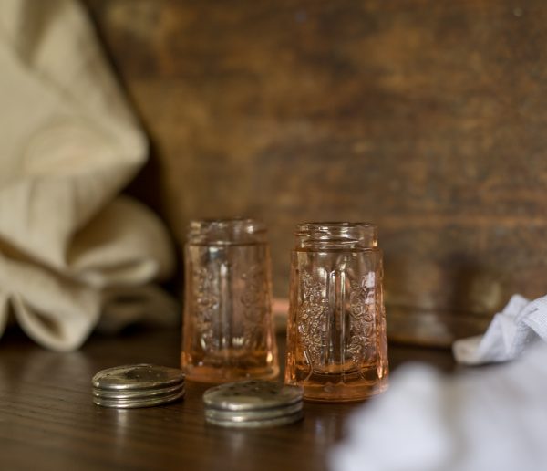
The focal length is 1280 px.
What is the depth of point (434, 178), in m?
0.663
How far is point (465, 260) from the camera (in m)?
0.652
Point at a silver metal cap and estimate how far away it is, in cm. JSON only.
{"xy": [252, 395], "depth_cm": 50.3}
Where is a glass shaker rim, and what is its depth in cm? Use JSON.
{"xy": [336, 235], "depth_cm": 54.7}
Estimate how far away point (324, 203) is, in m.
0.712
